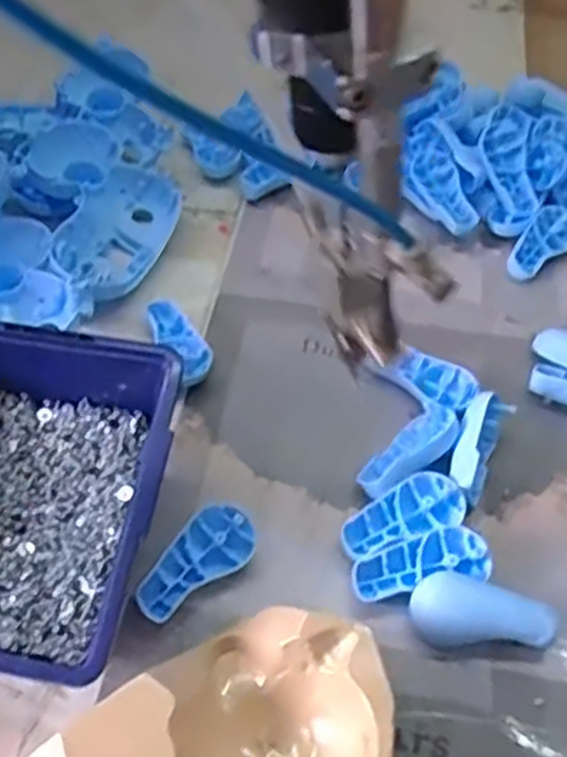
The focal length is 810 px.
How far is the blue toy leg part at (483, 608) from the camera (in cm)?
39.7
